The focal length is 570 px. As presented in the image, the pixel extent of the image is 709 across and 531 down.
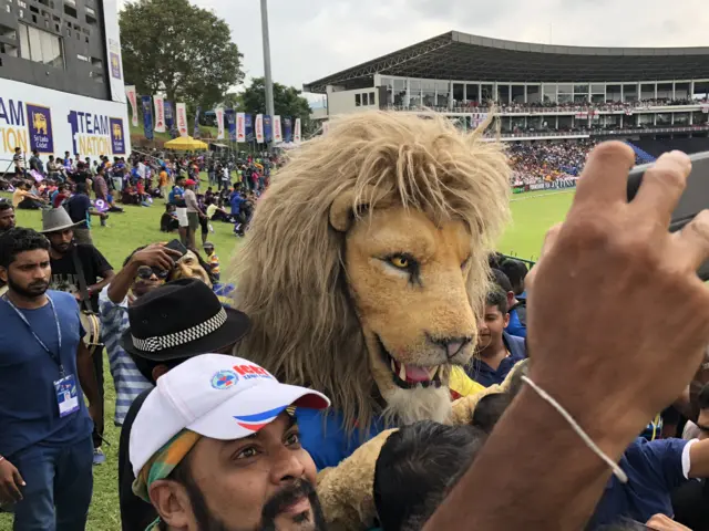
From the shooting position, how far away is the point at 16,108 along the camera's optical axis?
16.3 meters

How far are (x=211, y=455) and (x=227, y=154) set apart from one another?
118 ft

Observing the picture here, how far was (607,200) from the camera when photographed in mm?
547

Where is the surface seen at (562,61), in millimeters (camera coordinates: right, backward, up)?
(17772, -48938, 17487)

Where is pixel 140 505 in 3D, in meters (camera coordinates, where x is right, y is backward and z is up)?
(-0.74, -1.99, -0.83)

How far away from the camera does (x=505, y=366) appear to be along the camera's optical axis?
277cm

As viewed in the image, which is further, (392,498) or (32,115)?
(32,115)

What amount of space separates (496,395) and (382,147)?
85cm

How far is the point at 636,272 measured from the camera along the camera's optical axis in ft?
1.75

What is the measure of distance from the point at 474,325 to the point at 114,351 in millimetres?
2325

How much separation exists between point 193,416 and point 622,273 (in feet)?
3.12

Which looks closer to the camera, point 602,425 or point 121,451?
point 602,425

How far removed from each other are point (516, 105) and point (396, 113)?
53.4 metres

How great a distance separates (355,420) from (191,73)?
1655 inches

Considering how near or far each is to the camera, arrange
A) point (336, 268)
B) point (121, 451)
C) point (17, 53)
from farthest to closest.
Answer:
point (17, 53) → point (121, 451) → point (336, 268)

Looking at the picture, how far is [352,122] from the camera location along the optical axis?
2.00 metres

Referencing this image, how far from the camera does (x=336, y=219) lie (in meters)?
1.76

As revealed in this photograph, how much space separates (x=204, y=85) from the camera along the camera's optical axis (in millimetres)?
40531

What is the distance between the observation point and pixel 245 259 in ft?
6.66

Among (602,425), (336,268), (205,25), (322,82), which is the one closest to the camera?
(602,425)

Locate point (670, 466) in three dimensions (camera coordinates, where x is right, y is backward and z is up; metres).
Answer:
(1.01, -1.83, -0.64)

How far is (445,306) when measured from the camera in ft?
5.37
